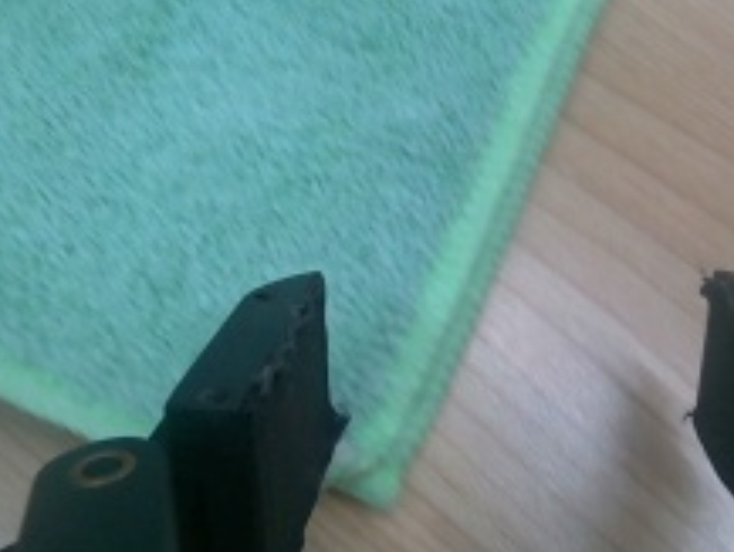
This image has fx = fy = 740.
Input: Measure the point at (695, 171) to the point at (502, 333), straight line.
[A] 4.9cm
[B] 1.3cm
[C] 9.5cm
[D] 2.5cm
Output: [A] 4.9cm
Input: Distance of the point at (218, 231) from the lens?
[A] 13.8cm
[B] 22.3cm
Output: [A] 13.8cm
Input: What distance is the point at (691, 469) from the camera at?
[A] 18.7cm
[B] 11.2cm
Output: [B] 11.2cm
